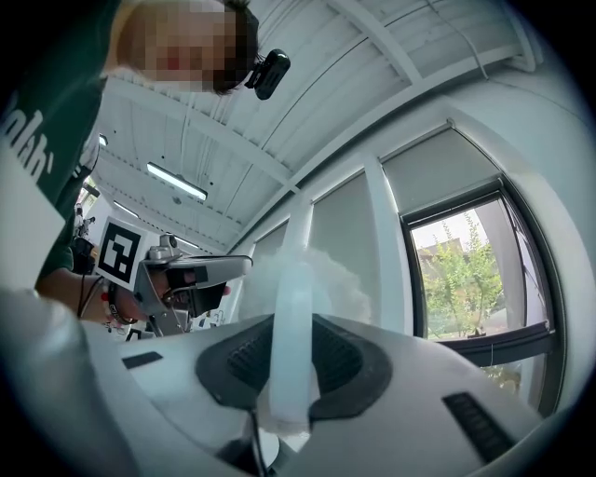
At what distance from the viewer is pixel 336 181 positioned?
56.10 inches

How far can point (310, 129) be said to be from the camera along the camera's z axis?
1266 millimetres

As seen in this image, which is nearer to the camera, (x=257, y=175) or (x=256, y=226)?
(x=257, y=175)

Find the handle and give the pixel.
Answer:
[291, 355]

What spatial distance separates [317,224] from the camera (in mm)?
1498

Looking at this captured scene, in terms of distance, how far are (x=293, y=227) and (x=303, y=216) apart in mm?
179

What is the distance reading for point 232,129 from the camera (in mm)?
1311

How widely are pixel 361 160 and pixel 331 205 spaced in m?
0.54

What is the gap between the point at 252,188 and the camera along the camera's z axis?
213.1 cm

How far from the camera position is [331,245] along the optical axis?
3.856 ft

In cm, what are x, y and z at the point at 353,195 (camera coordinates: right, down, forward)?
(51.7, -43.3, 122.0)

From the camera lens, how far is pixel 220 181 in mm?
2053

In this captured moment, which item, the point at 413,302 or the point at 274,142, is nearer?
the point at 413,302

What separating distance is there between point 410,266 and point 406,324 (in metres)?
0.39

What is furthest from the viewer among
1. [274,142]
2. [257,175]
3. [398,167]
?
[257,175]

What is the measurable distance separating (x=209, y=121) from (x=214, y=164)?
2.260 ft

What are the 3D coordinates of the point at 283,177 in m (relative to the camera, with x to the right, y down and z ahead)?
(-0.176, -0.806, 1.666)

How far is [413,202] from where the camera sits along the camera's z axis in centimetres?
74.5
